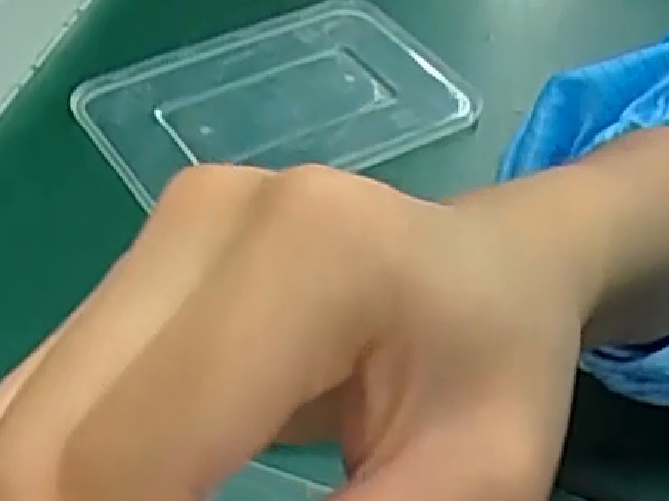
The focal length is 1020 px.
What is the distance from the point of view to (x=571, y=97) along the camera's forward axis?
13.23 inches

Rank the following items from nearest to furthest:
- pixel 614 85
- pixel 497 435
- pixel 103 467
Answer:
pixel 103 467, pixel 497 435, pixel 614 85

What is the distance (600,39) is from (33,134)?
0.442m

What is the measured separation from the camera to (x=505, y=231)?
0.190m

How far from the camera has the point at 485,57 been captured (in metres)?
0.691

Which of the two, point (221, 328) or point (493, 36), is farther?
point (493, 36)

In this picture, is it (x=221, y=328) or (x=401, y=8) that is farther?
(x=401, y=8)

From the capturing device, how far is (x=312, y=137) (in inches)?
18.20

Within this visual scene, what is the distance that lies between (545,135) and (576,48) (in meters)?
0.411

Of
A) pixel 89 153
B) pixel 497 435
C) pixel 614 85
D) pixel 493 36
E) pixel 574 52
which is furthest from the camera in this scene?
pixel 574 52

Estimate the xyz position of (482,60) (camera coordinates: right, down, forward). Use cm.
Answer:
(9.9, -12.8, 69.3)

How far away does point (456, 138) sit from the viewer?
1.550 feet

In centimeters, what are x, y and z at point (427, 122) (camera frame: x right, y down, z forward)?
(4.2, -5.9, 46.9)

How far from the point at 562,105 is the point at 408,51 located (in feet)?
0.644

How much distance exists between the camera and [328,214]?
136 millimetres

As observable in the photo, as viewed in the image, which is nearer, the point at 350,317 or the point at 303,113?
the point at 350,317

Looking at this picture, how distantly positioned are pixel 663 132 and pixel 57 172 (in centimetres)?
25.6

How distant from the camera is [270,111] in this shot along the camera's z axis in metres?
0.480

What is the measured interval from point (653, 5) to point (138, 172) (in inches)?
16.99

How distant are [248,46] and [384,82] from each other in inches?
2.77

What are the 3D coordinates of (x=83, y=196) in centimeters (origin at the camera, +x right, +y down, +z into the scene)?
(-10.7, -2.3, 43.0)

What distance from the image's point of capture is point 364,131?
18.46 inches

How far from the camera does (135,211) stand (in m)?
0.431
